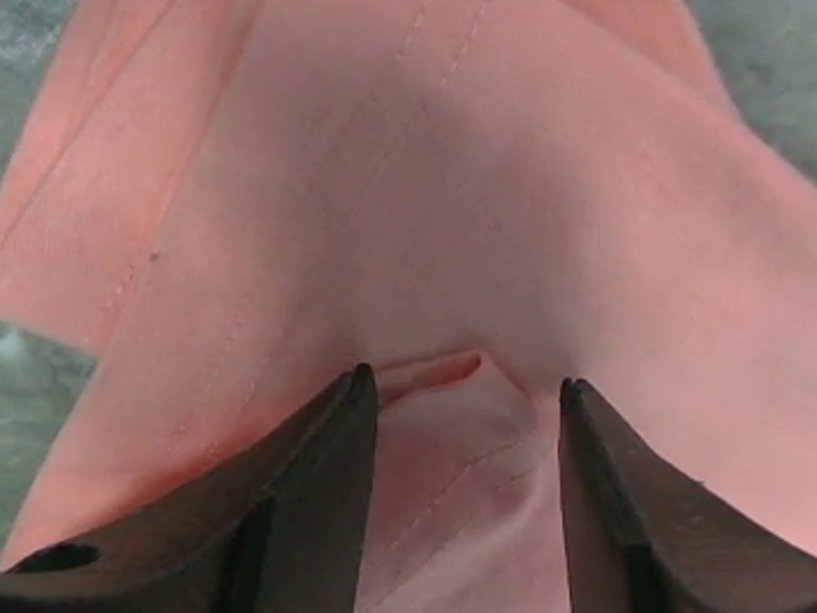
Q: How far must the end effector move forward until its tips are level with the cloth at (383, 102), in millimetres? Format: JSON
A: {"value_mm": 24}
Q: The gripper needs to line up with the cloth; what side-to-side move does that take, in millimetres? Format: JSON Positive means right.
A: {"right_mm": -12}
